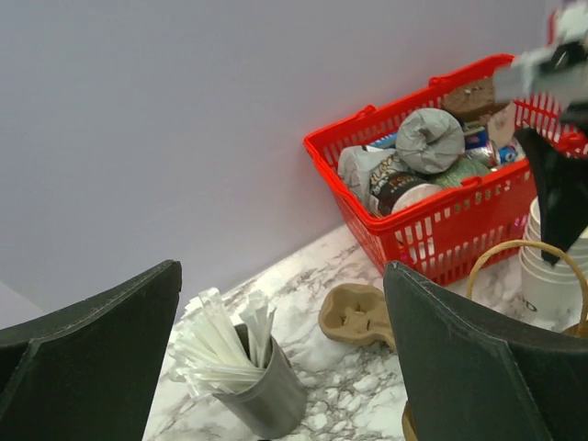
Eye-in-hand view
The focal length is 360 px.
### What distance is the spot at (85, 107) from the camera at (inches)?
20.9 inches.

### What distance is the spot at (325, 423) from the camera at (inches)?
21.1 inches.

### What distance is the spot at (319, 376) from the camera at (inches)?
23.4 inches.

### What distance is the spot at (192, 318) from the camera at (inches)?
18.7 inches.

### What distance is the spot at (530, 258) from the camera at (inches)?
19.0 inches.

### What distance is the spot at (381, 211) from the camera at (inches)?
23.1 inches.

